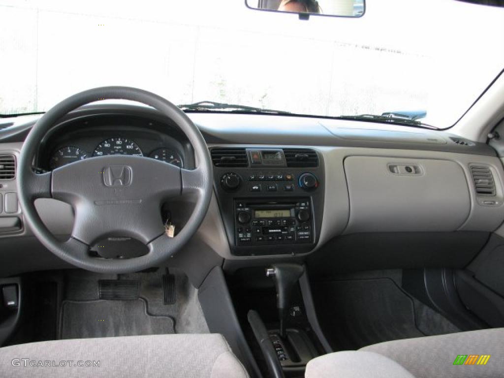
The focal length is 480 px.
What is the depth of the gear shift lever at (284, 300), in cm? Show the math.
Endpoints: (302, 265), (281, 336)
Actual span ≈ 32.5 cm
Span in the image = √((302 - 281)² + (336 - 265)²) = 74 px
Depth = focal length × actual span / span in the image = 480 × 32.5 / 74 = 210.8 cm
